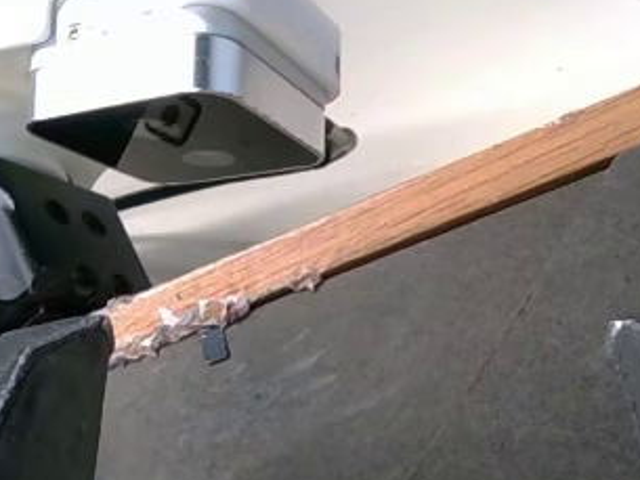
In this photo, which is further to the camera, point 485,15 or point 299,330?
point 485,15

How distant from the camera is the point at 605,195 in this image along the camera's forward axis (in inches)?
5.13

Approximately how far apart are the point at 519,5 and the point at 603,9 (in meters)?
0.036

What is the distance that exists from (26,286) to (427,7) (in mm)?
291

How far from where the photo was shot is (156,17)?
13.5 centimetres

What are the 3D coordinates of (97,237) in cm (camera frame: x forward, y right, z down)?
(16.4, -4.4, 0.0)

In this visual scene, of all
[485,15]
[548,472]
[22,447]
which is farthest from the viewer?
[485,15]

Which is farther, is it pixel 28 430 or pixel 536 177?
pixel 536 177

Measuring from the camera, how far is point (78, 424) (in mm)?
88

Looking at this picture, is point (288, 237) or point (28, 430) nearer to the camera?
point (28, 430)

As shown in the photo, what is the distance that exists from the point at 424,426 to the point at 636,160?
2.11 inches

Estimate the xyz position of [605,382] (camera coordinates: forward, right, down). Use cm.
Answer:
(11.5, 4.0, 2.0)

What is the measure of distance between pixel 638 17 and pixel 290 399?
281mm

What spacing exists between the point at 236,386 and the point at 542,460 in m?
0.049

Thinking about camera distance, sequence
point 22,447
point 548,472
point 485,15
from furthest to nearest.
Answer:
point 485,15 > point 548,472 > point 22,447

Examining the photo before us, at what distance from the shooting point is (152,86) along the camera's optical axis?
0.135 metres

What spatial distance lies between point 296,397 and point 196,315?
23 mm

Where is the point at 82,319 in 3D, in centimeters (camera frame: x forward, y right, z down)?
(10.3, -3.0, 1.0)

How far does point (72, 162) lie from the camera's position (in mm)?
161

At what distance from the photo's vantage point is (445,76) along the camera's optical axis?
34.0 cm

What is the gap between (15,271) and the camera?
0.140m

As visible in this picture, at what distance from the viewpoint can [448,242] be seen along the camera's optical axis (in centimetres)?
13.4

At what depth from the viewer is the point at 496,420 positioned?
0.385 feet
